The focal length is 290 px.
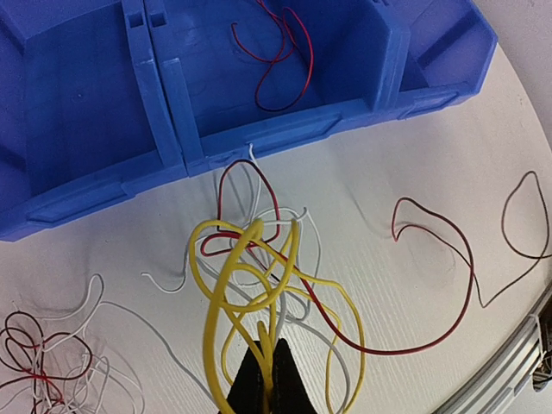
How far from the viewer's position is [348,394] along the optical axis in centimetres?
21.6

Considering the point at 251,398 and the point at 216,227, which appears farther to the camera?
the point at 216,227

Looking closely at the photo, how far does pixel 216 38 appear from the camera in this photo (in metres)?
0.25

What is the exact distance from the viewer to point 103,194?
0.17 metres

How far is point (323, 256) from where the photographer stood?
23.5cm

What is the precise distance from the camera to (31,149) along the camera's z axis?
19.7cm

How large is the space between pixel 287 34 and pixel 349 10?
0.322 feet

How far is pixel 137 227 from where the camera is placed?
0.21 meters

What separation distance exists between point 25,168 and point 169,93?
16.9cm

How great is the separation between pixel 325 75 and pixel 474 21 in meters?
0.17

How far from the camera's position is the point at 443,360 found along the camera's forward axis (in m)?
0.24

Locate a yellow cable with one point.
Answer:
(210,329)

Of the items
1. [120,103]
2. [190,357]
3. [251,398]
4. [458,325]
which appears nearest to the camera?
[251,398]

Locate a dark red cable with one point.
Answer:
(504, 224)

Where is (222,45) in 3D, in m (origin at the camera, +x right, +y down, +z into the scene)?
(-0.043, -0.150, 0.252)

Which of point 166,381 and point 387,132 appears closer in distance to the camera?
point 166,381

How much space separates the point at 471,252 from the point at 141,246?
32.9cm

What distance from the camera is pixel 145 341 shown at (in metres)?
0.20

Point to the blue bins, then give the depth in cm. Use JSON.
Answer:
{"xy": [216, 95], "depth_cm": 24.0}

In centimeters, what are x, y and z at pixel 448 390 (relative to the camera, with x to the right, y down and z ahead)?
(20.2, 20.9, 23.5)
